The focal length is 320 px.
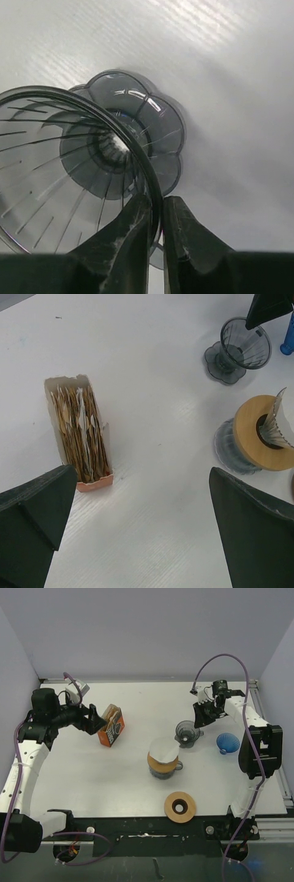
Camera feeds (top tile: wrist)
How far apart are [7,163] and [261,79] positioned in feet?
0.51

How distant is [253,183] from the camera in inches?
8.26

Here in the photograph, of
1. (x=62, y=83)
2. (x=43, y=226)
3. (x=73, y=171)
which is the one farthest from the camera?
(x=62, y=83)

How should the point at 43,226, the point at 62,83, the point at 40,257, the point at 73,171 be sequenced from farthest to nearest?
the point at 62,83 > the point at 73,171 > the point at 43,226 > the point at 40,257

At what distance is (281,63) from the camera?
0.18 meters

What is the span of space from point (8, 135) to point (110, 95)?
0.214 ft

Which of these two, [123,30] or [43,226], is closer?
[43,226]

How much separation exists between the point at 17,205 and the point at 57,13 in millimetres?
128

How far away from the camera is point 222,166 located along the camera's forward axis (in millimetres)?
213

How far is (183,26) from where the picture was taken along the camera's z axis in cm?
19.5

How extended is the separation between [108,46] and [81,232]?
0.12 meters

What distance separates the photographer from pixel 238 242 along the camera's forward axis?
0.23 m

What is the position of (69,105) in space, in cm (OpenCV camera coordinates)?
(-3.8, -2.0, 15.6)

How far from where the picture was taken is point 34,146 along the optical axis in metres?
0.18

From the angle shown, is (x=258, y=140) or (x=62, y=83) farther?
(x=62, y=83)

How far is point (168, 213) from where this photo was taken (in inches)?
4.32

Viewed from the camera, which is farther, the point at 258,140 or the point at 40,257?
the point at 258,140

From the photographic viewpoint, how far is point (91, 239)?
0.285ft

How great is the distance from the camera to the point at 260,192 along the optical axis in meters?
0.21

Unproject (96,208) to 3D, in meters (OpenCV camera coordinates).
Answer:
(-0.032, 0.039, 0.199)

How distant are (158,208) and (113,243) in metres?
0.05

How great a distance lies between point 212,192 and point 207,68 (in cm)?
8.5

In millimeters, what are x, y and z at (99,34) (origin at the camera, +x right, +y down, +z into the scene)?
(-31, -74, 211)
